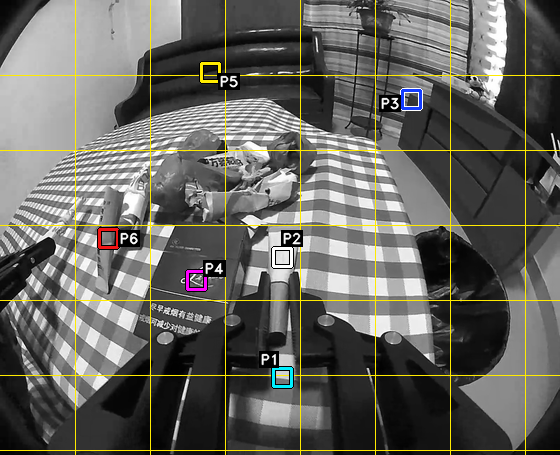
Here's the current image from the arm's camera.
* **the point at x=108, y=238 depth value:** 5 inches
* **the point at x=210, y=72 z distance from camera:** 63 inches
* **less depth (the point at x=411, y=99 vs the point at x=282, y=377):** the point at x=282, y=377
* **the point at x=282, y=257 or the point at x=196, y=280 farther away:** the point at x=282, y=257
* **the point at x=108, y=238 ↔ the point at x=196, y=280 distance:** 4 inches
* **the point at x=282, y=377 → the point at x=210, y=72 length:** 89 inches
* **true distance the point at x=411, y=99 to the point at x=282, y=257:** 68 inches
